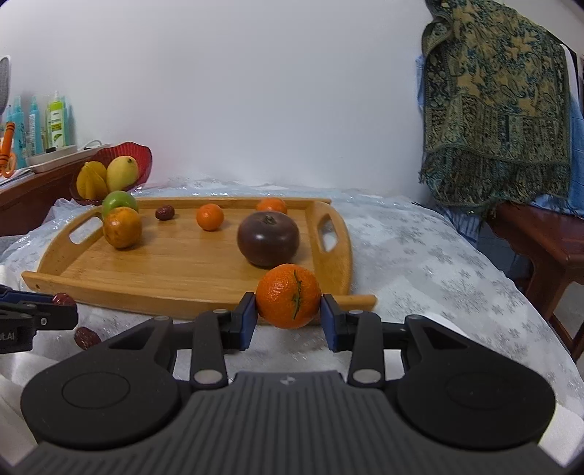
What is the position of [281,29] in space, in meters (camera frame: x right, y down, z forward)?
(-0.020, -0.527, 0.560)

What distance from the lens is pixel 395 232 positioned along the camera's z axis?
15.55 inches

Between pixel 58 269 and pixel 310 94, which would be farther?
pixel 310 94

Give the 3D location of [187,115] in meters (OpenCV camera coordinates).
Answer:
(-0.282, -0.325, 0.665)

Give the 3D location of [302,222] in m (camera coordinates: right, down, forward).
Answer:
(0.017, -0.016, 0.384)

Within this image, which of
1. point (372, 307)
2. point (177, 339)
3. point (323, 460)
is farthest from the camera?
point (372, 307)

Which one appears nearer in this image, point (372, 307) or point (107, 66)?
point (372, 307)

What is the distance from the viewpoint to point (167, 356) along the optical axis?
7.3 cm

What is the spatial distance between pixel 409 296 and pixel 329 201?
8.58 inches

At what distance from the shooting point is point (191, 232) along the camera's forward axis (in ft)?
1.135

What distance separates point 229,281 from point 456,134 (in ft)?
1.895

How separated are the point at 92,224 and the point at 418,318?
0.444 m

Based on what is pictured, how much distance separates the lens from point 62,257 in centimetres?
24.8

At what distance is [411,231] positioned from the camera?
0.400 meters

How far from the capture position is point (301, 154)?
0.702 m

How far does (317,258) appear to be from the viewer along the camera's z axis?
28.9 centimetres

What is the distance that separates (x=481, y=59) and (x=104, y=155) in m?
1.014

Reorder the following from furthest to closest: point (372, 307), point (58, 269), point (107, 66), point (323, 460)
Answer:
point (107, 66) > point (58, 269) > point (372, 307) > point (323, 460)

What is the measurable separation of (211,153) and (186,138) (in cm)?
8.7

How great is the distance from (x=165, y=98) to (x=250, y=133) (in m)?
0.277

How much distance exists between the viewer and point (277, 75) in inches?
24.27

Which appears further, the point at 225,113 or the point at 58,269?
the point at 225,113

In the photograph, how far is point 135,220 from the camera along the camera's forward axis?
0.293 meters
